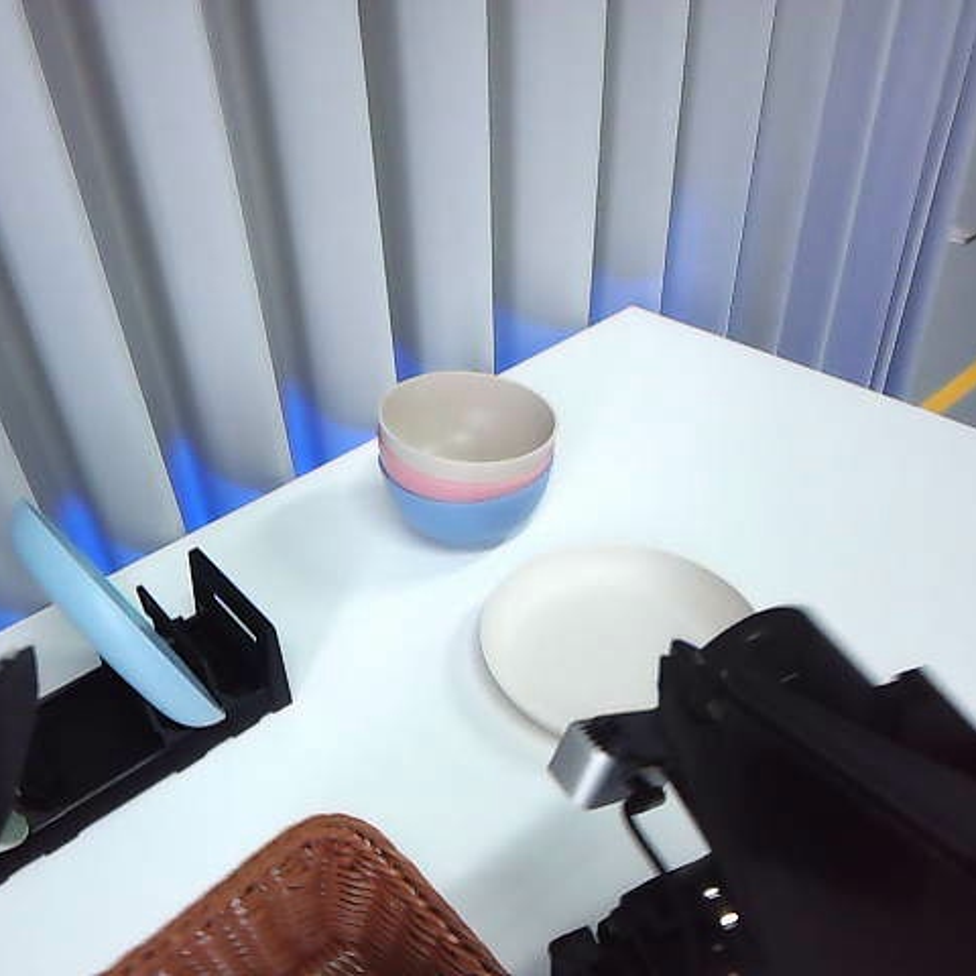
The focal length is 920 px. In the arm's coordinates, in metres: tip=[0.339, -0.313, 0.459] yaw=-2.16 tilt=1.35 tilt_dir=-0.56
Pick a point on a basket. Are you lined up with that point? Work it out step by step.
Basket: pixel (326, 903)
Spot straight below the gripper: below the image
Error right in the image ≈ -0.048 m
Error up in the image ≈ 0.188 m
Image right, in the arm's axes = (cos(yaw), sin(yaw)) = (cos(-2.16), sin(-2.16)) = (-0.556, -0.831)
Image up, in the arm's axes = (-sin(yaw), cos(yaw)) = (0.831, -0.556)
Move = error right · image right + error up · image up = -0.048 · (-0.556, -0.831) + 0.188 · (0.831, -0.556) = (0.183, -0.065) m
Target = tip + move = (0.339, -0.313) + (0.183, -0.065) = (0.522, -0.378) m
Length of the move = √(0.183² + (-0.065)²) = 0.194 m
Lined up (within 0.02 m)? 0.194 ≥ 0.02, so no
